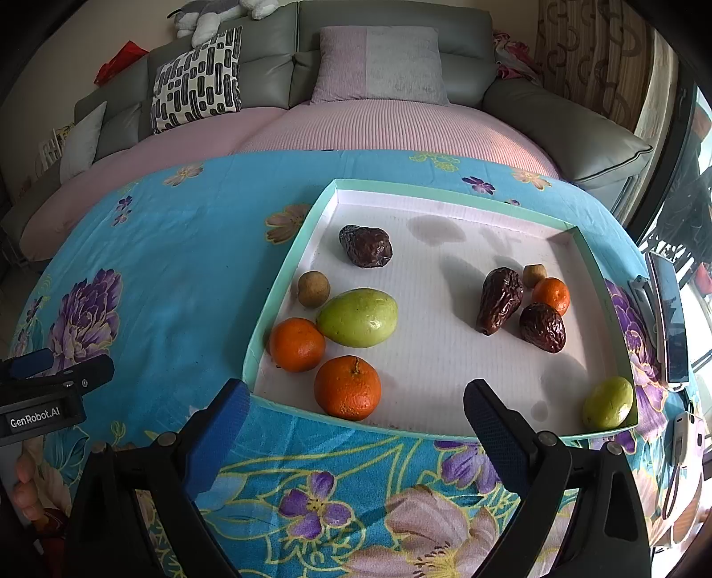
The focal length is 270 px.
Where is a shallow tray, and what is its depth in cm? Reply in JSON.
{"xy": [289, 263], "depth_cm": 20.4}
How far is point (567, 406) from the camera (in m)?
0.150
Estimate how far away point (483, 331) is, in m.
0.185
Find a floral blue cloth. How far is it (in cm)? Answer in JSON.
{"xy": [169, 276], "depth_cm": 23.7}
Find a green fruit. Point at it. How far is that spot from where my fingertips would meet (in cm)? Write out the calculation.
Where the fingertips would meet: pixel (356, 381), depth ≈ 12.9 cm
Green fruit: pixel (358, 317), depth ≈ 16.5 cm
Forward = object depth − fingertip depth = 16.5 − 12.9 = 3.6 cm
Right of the fingertips ≈ 0.2 cm
Down from the fingertips ≈ -3.0 cm
Distance = √(forward² + right² + down²) = √(3.6² + 0.2² + (-3.0)²) = 4.7 cm
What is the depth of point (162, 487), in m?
0.044
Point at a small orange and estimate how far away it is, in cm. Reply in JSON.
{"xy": [551, 295], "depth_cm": 17.7}
